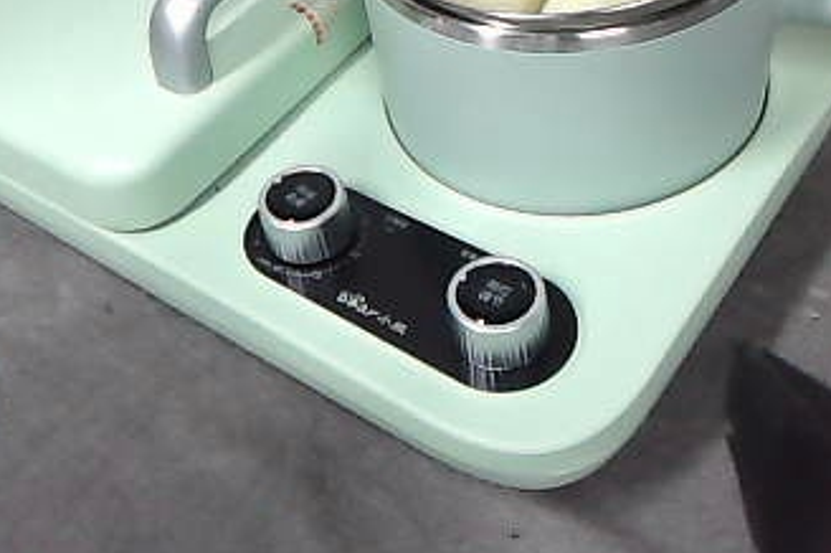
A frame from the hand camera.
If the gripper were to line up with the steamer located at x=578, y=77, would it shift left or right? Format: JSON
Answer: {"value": "right"}
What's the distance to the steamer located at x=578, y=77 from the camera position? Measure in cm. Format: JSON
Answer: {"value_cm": 37.1}
